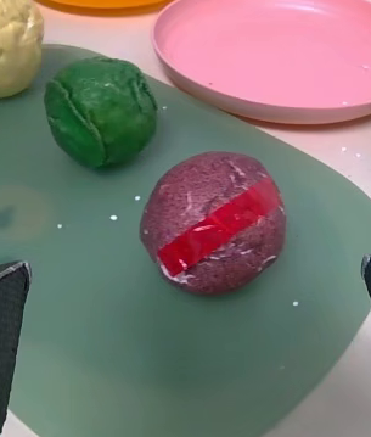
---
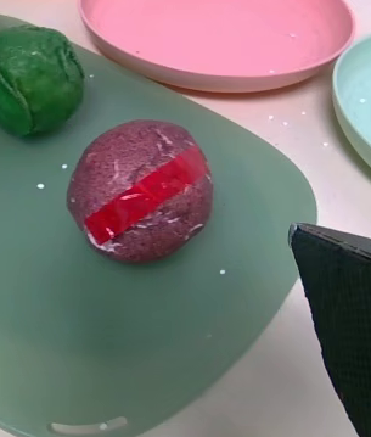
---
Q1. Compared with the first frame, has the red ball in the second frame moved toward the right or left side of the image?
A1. left

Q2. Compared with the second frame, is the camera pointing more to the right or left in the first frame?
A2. left

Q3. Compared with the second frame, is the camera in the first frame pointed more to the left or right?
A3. left

